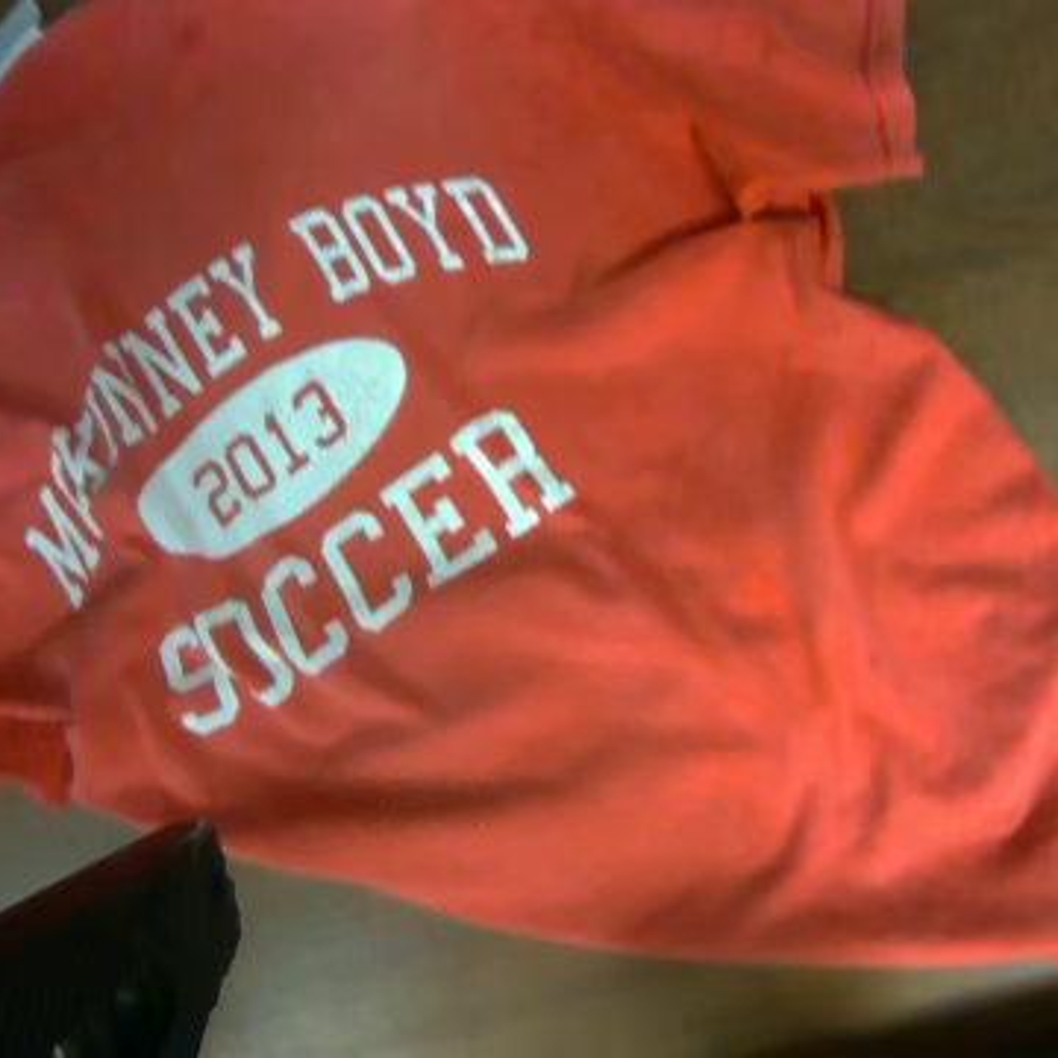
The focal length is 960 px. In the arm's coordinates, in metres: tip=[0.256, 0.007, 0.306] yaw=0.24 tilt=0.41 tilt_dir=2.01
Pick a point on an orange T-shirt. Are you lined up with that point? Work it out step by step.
Orange T-shirt: pixel (371, 501)
Spot straight below the gripper: (741, 585)
Error right in the image ≈ -0.164 m
Error up in the image ≈ 0.035 m
Image right, in the arm's axes = (cos(yaw), sin(yaw)) = (cos(0.24), sin(0.24)) = (0.971, 0.238)
Image up, in the arm's axes = (-sin(yaw), cos(yaw)) = (-0.238, 0.971)
Move = error right × image right + error up × image up = -0.164 × (0.971, 0.238) + 0.035 × (-0.238, 0.971) = (-0.168, -0.005) m
Goal = tip + move = (0.256, 0.007) + (-0.168, -0.005) = (0.088, 0.002) m
Length of the move = √((-0.168)² + (-0.005)²) = 0.168 m
Lined up (within 0.02 m)? 0.168 ≥ 0.02, so no
